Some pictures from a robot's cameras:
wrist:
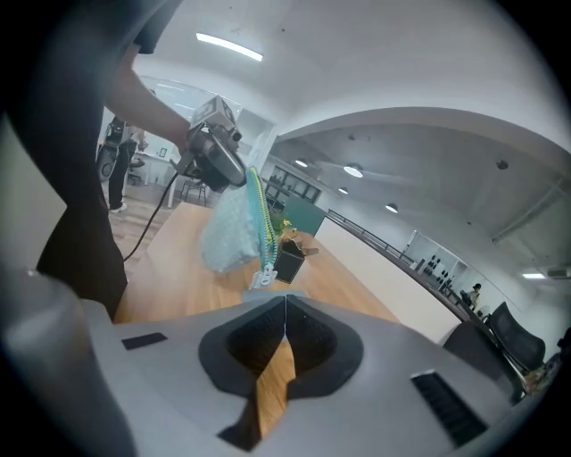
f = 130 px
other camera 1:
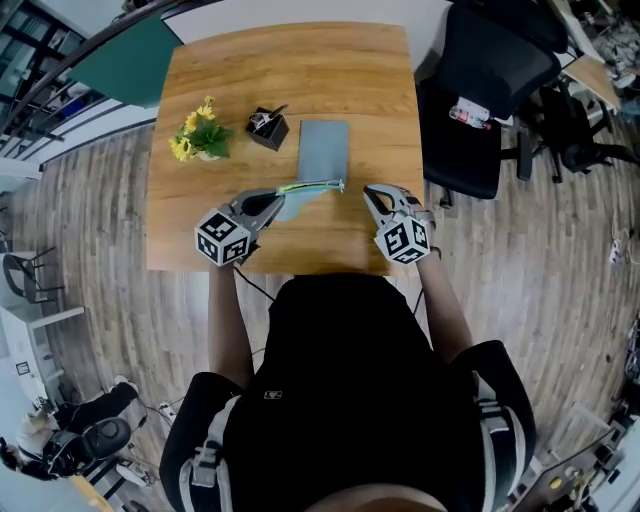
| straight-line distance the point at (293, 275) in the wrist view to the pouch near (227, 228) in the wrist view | 0.333 meters |
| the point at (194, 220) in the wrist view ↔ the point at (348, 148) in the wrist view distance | 4.191 meters |
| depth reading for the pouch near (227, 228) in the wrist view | 0.195 meters |
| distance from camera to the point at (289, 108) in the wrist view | 2.511 meters |
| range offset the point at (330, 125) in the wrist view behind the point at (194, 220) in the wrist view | 1.067 meters |
